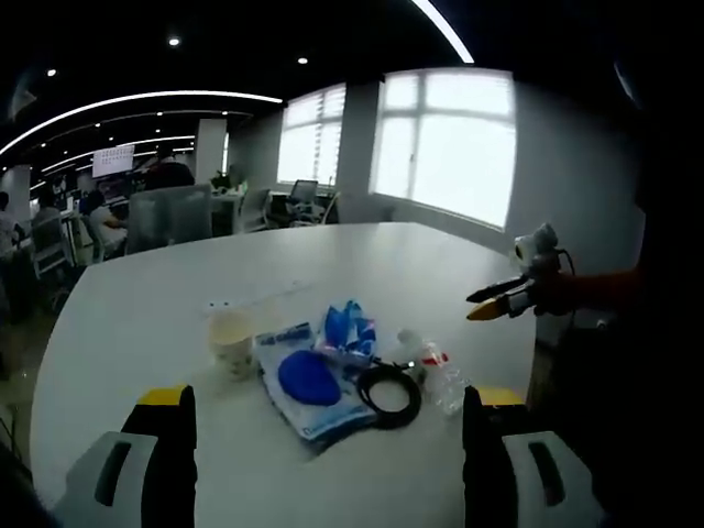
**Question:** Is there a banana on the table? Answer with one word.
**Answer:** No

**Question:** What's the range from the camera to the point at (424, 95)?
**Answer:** approximately 1965 millimeters

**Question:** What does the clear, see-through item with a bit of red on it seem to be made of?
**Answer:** It seems to be made of plastic.

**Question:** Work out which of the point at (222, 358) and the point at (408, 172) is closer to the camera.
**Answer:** the point at (222, 358)

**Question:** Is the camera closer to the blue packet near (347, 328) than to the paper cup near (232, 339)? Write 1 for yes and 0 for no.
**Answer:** 0

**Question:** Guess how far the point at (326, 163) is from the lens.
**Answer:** approximately 3306 millimeters

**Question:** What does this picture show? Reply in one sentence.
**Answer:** A wide-angle view of an office shows a white table with a small cluster of items on it, including a cup, blue-and-white packaging, a black ring-shaped coil and a clear plastic bottle, with gripper jaws at the bottom edge.

